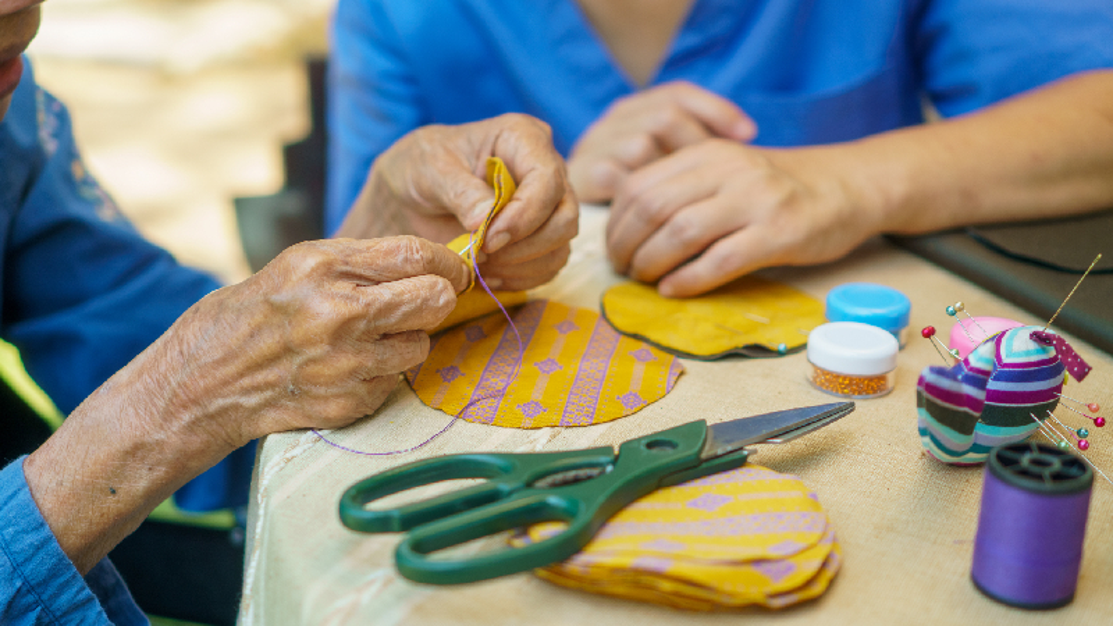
Q: closer one? the green-handled scissors / the plastic container with white lid at (852,359)
A: green-handled scissors
Q: How distant is the plastic container with white lid at (852,359) from the spool of purple thread at (1031,525) (m)? A rough figure will do. Number only.
A: 0.14
Q: How far is the plastic container with blue lid at (871,308) away from the yellow fabric piece at (707,546) (m)? A rough figure will do. Number only.
A: 0.21
Q: How far away from the viewer does the spool of purple thread at (1031,525) sit (m)? A rough figure will do. Number only.
A: 0.35
Q: What's the camera depth reading for the plastic container with blue lid at (871,308) (m)? A rough figure will do. Number only.
A: 0.54
Q: Judging by depth only, is pixel (15,518) nearer to the viewer than the yellow fabric piece at (707,546)? Reply YES or NO.
A: NO
